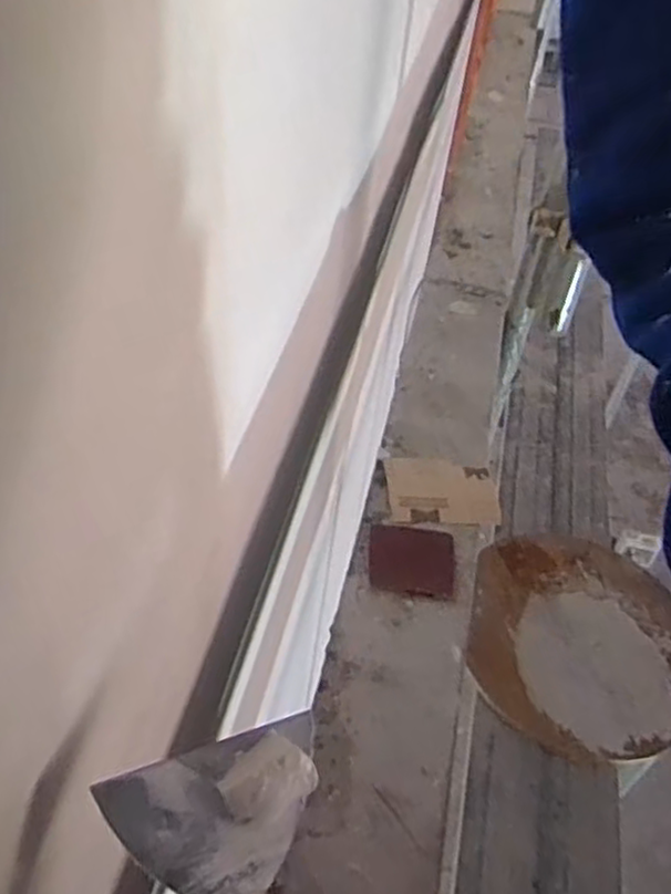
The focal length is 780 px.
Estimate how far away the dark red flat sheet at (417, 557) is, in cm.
92.3
